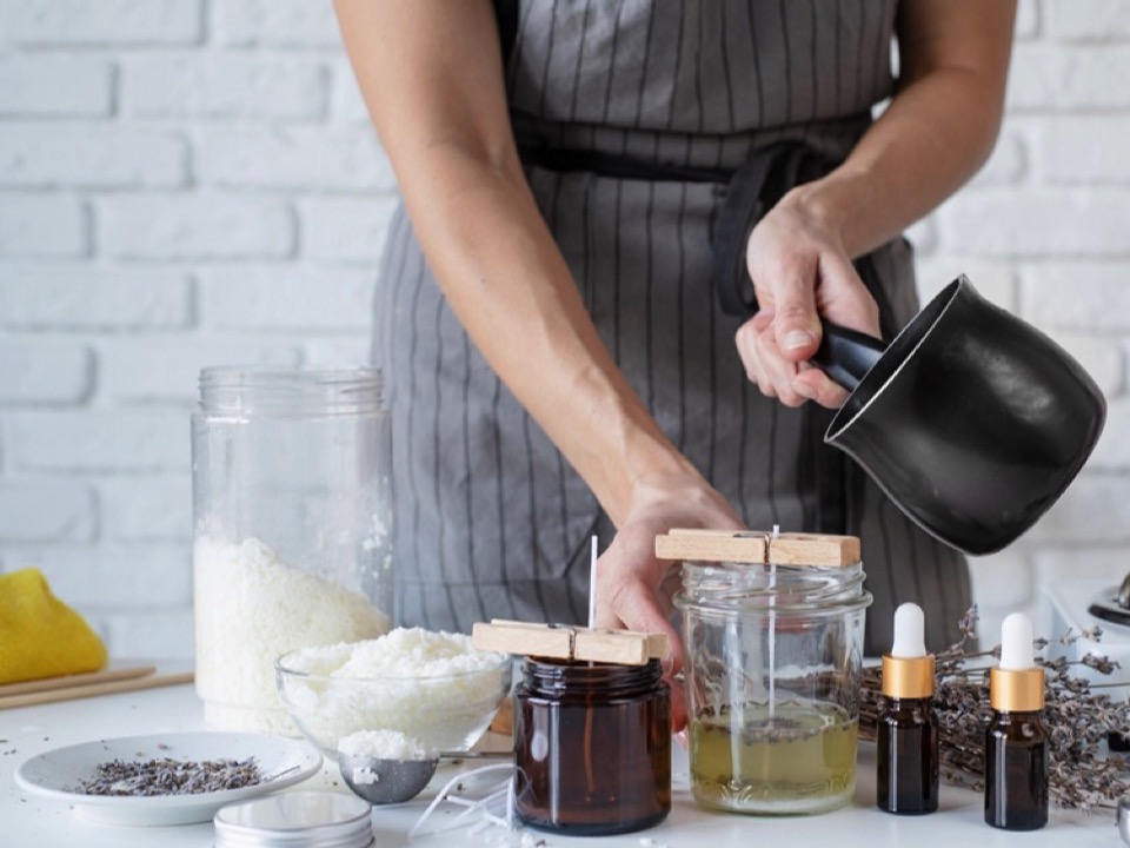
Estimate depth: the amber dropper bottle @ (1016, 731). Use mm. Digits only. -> 1057
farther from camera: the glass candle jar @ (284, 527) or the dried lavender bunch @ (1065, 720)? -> glass candle jar
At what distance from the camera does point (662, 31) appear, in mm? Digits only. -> 1496
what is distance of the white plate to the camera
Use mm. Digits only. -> 1147
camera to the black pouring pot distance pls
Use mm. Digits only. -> 1045
